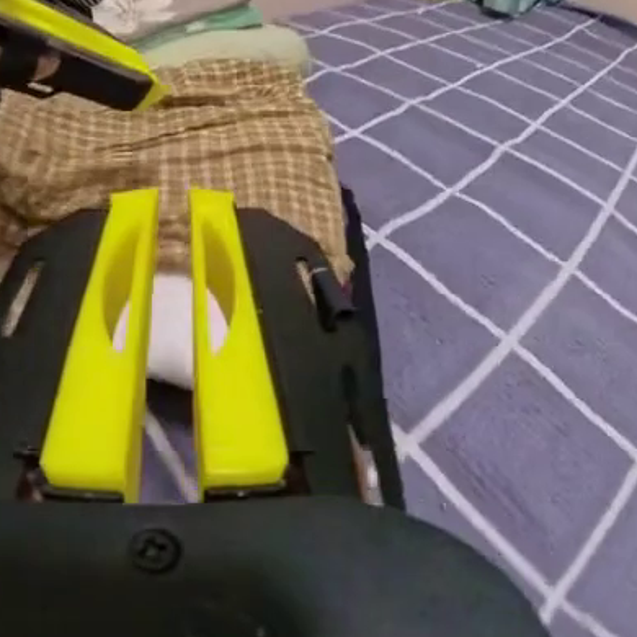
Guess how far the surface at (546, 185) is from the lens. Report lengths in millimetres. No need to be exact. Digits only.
720

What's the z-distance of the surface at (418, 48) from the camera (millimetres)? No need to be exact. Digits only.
1047

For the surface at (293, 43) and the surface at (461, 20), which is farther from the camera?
surface at (461, 20)

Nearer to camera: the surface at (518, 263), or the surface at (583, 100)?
surface at (518, 263)

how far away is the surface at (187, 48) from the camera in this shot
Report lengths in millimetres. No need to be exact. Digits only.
602

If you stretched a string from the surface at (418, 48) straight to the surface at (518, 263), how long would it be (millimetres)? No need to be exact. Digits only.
749

